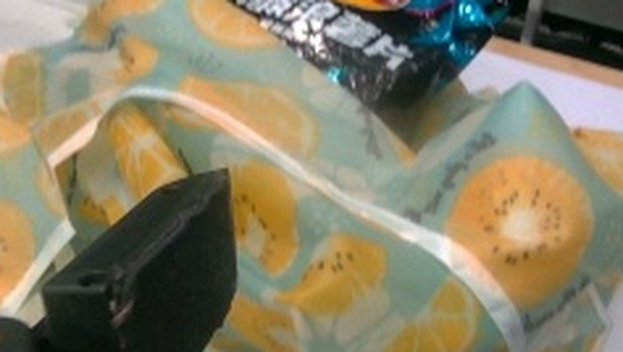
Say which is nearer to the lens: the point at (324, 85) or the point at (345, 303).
the point at (345, 303)

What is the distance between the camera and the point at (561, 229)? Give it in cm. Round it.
15 centimetres

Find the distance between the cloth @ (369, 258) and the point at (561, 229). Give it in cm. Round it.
6 centimetres

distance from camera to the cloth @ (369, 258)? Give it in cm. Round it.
14 centimetres

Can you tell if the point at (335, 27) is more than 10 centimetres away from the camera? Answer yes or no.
yes

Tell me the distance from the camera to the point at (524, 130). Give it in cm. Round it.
16 centimetres

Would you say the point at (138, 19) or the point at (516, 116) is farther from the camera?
the point at (138, 19)

